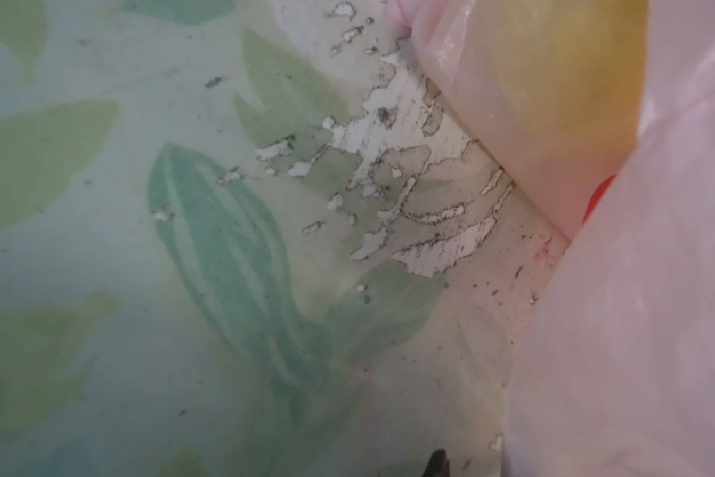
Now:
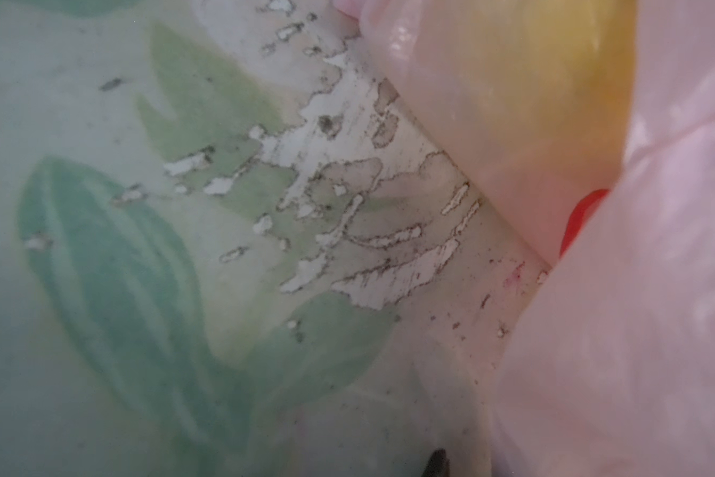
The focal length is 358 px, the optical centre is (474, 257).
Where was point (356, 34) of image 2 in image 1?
[406, 36]
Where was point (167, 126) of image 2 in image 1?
[257, 118]
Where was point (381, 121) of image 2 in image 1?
[429, 112]
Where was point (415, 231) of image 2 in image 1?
[459, 210]
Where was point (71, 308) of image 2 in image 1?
[189, 269]
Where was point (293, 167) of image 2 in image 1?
[358, 153]
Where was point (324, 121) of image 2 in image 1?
[382, 112]
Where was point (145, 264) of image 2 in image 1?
[244, 234]
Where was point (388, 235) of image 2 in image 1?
[437, 213]
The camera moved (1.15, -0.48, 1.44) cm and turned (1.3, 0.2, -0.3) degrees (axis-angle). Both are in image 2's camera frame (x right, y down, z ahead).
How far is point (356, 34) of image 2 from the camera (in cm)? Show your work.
Match in image 1: (406, 36)
Lens distortion: small, but non-square pixels can throw off triangulation
Estimated depth ~ 9.9 cm
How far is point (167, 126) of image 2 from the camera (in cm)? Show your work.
Match in image 1: (257, 118)
Lens distortion: small, but non-square pixels can throw off triangulation
Estimated depth ~ 8.0 cm
